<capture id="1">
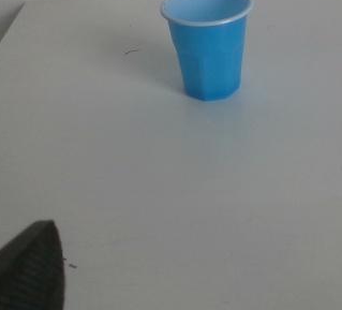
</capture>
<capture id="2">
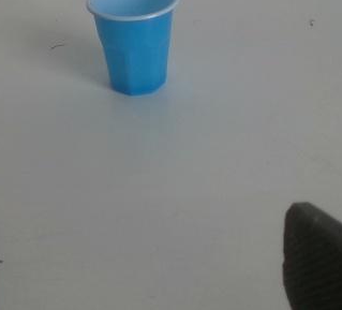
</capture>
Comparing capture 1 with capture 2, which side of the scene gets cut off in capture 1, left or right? right
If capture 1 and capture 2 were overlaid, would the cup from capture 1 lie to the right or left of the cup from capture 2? right
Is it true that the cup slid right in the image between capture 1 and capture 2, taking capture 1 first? no
